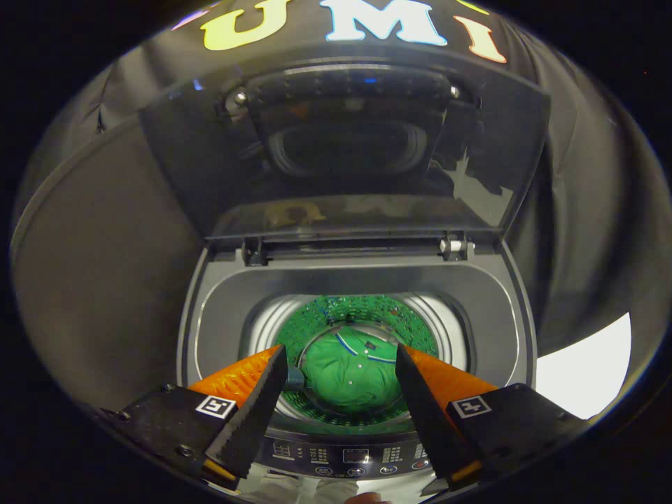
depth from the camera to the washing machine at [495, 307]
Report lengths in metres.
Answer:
I'd estimate 0.202 m.
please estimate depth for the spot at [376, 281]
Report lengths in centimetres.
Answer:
About 24.7 cm.
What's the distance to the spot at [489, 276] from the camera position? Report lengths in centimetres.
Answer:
Around 20.8 cm.
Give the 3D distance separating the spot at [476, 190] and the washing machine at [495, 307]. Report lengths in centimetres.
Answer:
About 14.6 cm, straight-line.
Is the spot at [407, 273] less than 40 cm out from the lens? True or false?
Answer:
true
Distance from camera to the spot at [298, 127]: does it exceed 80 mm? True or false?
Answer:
true
